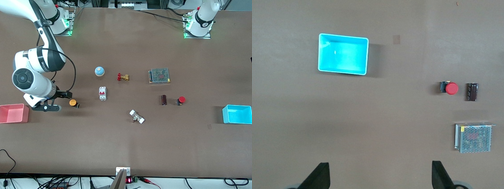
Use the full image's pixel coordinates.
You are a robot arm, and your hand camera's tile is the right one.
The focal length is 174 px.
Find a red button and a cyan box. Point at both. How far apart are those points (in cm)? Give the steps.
Red button: pixel (449, 88), depth ≈ 53.1 cm
Cyan box: pixel (343, 54), depth ≈ 57.6 cm
Gap across the image ≈ 35.8 cm
Depth gap = 57.6 − 53.1 = 4.5 cm
Total distance = √(gap across the image² + depth gap²) = √(35.8² + 4.5²) = 36.1 cm
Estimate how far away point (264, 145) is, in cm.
61.8
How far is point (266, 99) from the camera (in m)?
0.592
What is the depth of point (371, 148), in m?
0.635
